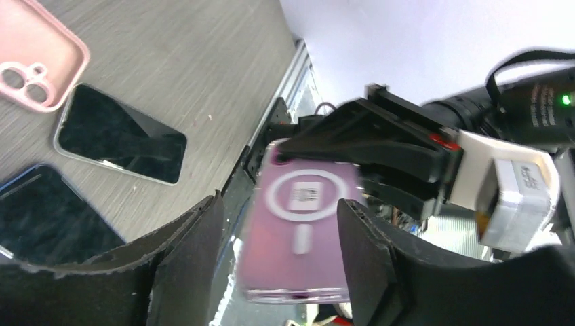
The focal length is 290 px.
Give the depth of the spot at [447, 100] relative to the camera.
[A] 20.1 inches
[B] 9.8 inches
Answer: B
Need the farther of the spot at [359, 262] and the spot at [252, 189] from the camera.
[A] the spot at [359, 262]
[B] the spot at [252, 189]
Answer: B
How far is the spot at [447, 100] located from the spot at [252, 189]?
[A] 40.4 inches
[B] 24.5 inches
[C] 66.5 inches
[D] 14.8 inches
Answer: D
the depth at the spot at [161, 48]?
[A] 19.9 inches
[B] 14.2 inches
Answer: B
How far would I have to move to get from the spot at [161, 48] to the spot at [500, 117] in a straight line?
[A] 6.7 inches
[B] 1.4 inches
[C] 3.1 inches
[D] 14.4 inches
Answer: D
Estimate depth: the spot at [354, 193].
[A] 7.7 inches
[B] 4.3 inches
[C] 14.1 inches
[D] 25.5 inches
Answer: A
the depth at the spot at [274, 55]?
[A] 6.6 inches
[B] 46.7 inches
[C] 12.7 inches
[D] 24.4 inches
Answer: D
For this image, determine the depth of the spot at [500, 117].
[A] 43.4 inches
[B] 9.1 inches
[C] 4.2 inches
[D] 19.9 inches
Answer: B
